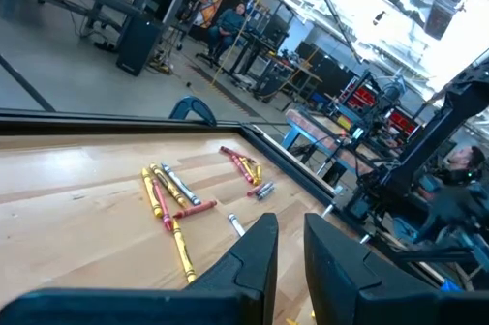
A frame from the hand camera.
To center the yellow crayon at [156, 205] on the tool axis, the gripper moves 14 cm left and 11 cm down.
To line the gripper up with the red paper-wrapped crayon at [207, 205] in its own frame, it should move 9 cm left and 14 cm down.
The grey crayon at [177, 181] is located 37 cm from the end effector's fingertips.
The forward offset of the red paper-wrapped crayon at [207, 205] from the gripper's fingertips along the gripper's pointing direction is 31 cm.
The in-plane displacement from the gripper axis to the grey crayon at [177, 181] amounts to 14 cm left and 11 cm down.
